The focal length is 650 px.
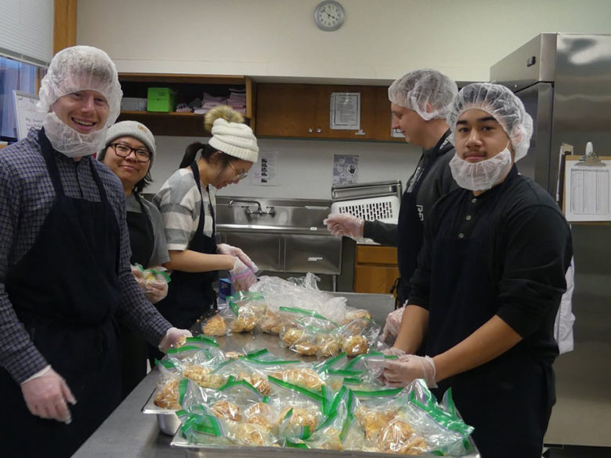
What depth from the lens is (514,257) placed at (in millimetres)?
1568

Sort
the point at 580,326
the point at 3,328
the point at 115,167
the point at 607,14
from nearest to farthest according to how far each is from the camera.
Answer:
the point at 3,328, the point at 115,167, the point at 580,326, the point at 607,14

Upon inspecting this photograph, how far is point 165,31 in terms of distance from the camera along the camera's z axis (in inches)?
199

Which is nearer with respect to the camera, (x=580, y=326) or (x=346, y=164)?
(x=580, y=326)

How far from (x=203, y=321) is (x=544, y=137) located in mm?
1899

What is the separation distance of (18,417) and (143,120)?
4.20 metres

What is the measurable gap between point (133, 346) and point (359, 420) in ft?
4.42

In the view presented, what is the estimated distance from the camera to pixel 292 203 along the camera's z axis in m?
5.47

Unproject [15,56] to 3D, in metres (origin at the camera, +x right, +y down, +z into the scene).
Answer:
(-1.94, -1.16, 4.27)

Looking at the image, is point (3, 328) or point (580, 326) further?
point (580, 326)

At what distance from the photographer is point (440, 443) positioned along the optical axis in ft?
3.50

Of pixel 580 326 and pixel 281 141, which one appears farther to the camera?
pixel 281 141

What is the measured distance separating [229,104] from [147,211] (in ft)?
9.82

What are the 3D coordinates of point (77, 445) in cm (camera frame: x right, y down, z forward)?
(-57, 54, 159)

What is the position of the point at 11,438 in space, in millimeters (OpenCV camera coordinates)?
(-712, 507, 1535)

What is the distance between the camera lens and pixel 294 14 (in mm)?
5044

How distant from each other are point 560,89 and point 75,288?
2.53 metres

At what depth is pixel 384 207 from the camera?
5177mm

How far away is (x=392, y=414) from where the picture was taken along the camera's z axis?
1.20 meters

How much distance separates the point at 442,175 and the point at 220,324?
2.97 ft

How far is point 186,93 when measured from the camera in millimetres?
5334

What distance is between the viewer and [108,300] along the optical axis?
63.4 inches

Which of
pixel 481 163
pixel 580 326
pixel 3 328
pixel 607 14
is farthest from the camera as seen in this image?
pixel 607 14
